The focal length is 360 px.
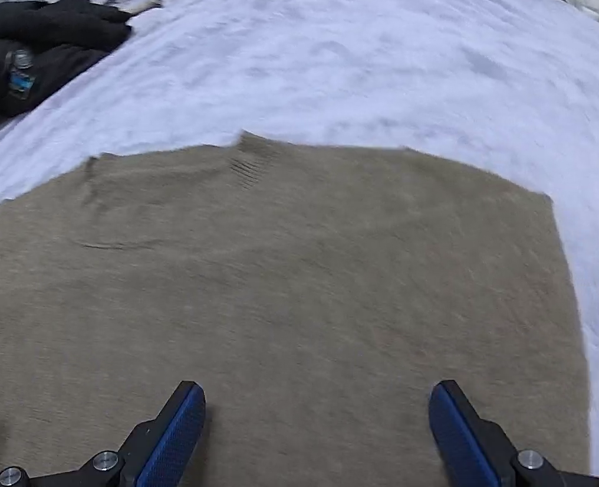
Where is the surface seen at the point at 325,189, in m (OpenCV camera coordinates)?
(0.014, -0.028, 0.189)

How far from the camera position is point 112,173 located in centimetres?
23.7

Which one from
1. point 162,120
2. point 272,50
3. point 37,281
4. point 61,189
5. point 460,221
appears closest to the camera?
point 460,221

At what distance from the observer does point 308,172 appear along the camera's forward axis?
0.20 m

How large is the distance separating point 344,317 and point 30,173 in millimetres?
341

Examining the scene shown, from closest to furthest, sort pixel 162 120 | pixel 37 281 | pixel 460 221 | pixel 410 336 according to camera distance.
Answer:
pixel 410 336, pixel 460 221, pixel 37 281, pixel 162 120

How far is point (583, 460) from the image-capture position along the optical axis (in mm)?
82

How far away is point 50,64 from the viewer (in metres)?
0.43

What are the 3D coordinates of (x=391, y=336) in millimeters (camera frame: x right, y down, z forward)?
(35, 35, 131)

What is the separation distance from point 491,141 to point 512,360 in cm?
15.1

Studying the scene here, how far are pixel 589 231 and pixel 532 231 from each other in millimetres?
48

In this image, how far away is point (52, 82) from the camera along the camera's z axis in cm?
43.9

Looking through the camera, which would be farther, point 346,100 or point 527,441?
point 346,100

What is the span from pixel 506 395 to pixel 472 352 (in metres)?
0.02

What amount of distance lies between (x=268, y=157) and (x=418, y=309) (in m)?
0.13

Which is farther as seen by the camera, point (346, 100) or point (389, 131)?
point (346, 100)

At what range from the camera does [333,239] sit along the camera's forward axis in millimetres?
166

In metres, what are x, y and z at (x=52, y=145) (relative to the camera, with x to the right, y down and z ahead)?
(-0.262, -0.113, 0.312)

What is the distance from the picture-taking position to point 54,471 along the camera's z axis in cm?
11.2

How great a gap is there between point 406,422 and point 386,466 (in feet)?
0.06

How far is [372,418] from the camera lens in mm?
112

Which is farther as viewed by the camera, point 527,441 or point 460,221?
point 460,221

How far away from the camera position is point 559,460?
85 mm
